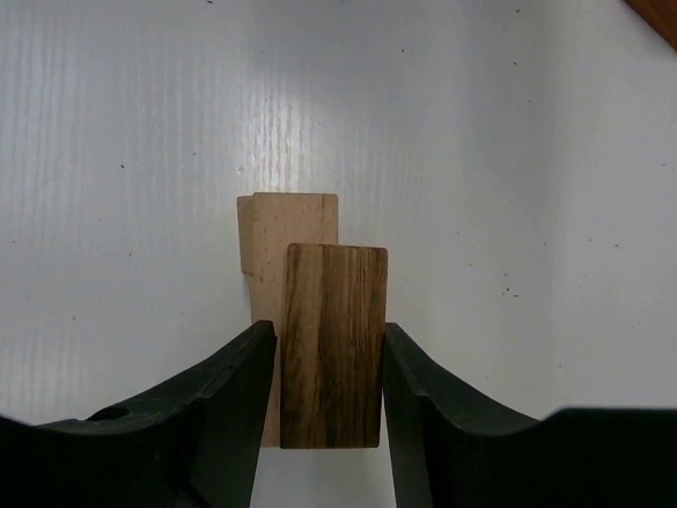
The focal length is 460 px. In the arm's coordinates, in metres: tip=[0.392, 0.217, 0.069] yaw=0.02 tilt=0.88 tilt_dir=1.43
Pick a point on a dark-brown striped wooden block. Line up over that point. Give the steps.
Dark-brown striped wooden block: pixel (333, 347)
Where the gripper would land: (325, 332)
Error right in the picture ≈ -0.001 m
Error up in the picture ≈ -0.002 m
Picture right, in the arm's axes = (cos(yaw), sin(yaw)) = (cos(0.02), sin(0.02)) = (1.000, 0.020)
Picture up, in the arm's axes = (-sin(yaw), cos(yaw)) = (-0.020, 1.000)
Move = error right · picture right + error up · picture up = -0.001 · (1.000, 0.020) + (-0.002) · (-0.020, 1.000) = (-0.001, -0.002) m
Goal = tip + move = (0.392, 0.217) + (-0.001, -0.002) = (0.391, 0.215) m
Distance to move = √((-0.001)² + (-0.002)²) = 0.002 m
Lined up to begin with (within 0.02 m)? 0.002 < 0.02, so yes
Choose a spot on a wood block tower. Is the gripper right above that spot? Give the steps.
Wood block tower: pixel (293, 226)
Where the gripper would land: (325, 332)
Error right in the picture ≈ -0.010 m
Error up in the picture ≈ 0.036 m
Picture right, in the arm's axes = (cos(yaw), sin(yaw)) = (cos(0.02), sin(0.02)) = (1.000, 0.020)
Picture up, in the arm's axes = (-sin(yaw), cos(yaw)) = (-0.020, 1.000)
Move = error right · picture right + error up · picture up = -0.010 · (1.000, 0.020) + 0.036 · (-0.020, 1.000) = (-0.011, 0.036) m
Goal = tip + move = (0.392, 0.217) + (-0.011, 0.036) = (0.381, 0.253) m
Distance to move = √((-0.011)² + 0.036²) = 0.038 m
Lined up (within 0.02 m)? 0.038 ≥ 0.02, so no
